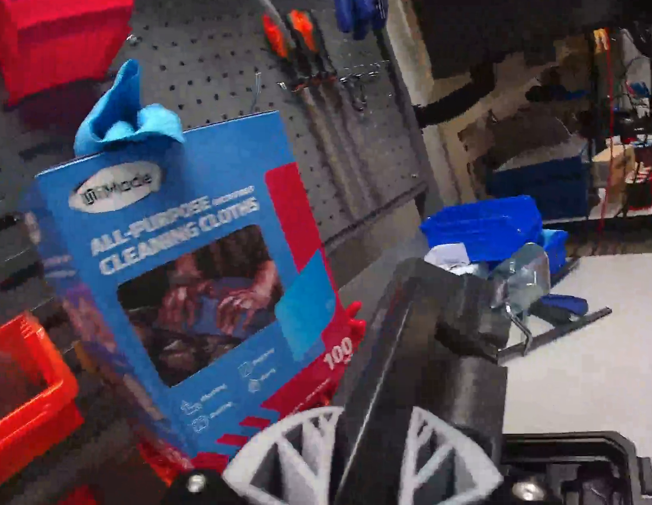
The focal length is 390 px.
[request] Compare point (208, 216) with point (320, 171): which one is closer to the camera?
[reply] point (208, 216)
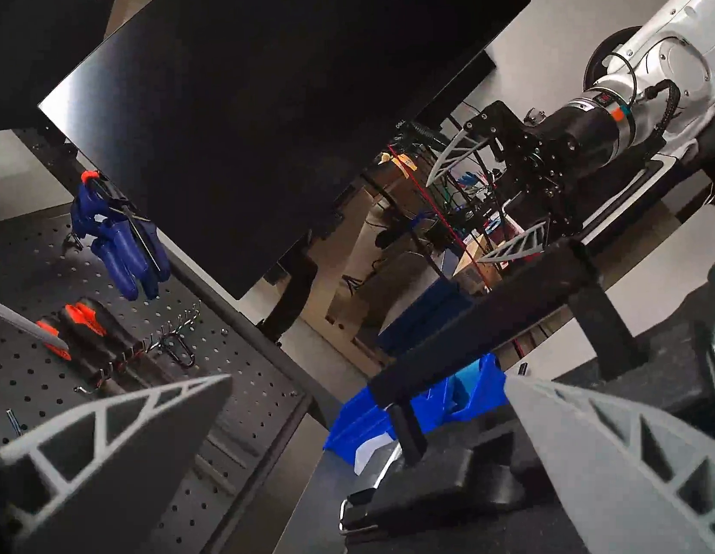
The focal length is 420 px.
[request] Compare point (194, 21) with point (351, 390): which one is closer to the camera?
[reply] point (194, 21)
